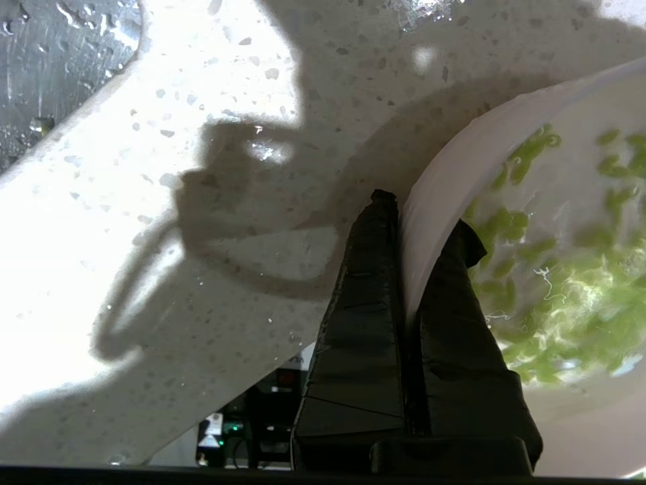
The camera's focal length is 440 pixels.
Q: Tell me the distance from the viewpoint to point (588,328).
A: Depth: 14.7 cm.
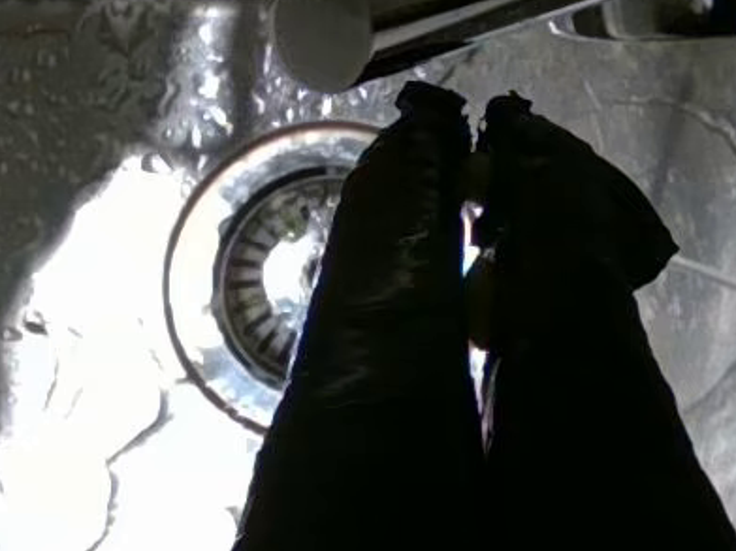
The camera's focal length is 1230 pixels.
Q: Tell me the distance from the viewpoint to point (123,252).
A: Depth: 42.9 cm.
